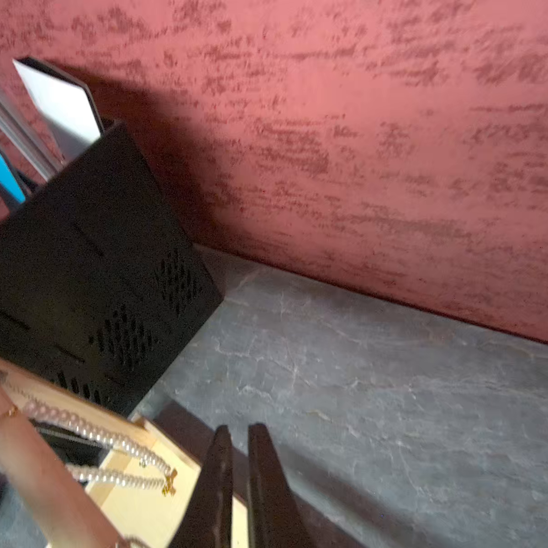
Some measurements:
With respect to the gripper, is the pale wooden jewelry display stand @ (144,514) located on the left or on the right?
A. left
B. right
A
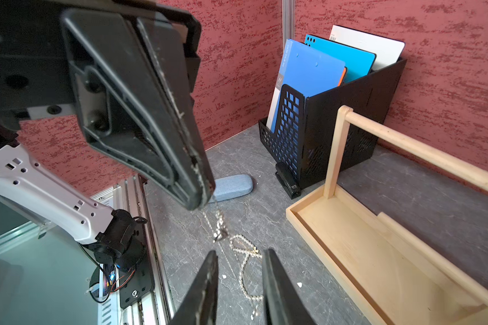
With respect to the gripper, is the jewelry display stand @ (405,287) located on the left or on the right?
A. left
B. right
B
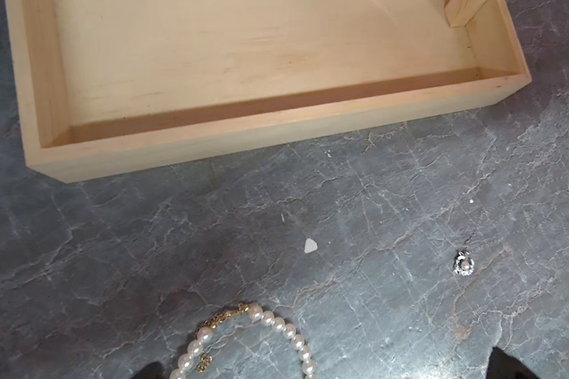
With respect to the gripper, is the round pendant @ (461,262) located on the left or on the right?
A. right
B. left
A
